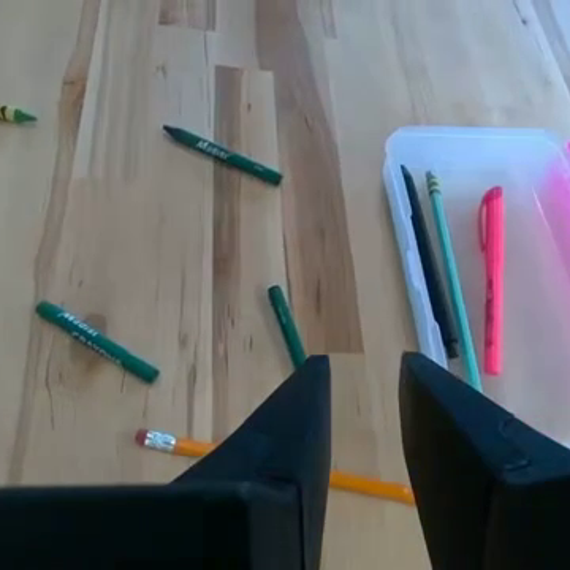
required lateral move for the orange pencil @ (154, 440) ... Left.
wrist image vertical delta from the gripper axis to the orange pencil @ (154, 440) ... 10.6 centimetres down.
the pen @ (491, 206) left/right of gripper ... Right.
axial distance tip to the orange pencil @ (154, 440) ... 11.7 centimetres.
